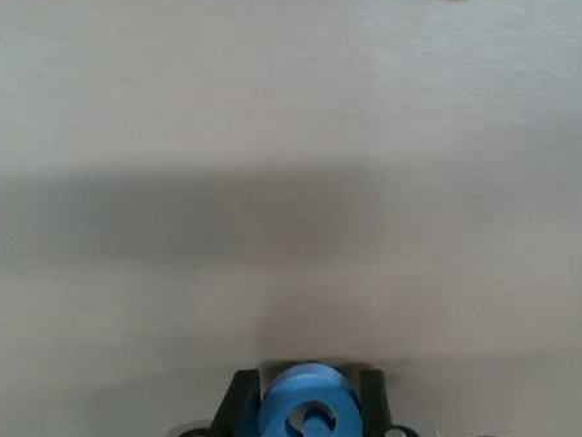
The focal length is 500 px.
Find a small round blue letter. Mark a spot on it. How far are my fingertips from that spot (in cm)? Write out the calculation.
Where the fingertips would meet: pixel (308, 397), depth ~ 16.4 cm
Small round blue letter: pixel (309, 418), depth ~ 14.5 cm
Forward = object depth - fingertip depth = 14.5 - 16.4 = -1.9 cm
Right of the fingertips ~ 0.2 cm
Down from the fingertips ~ -0.1 cm
Distance = sqrt(forward**2 + right**2 + down**2) = sqrt((-1.9)**2 + 0.2**2 + (-0.1)**2) = 1.9 cm
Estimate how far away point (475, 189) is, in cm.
15.0
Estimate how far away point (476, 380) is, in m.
0.163
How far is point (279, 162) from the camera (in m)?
0.149
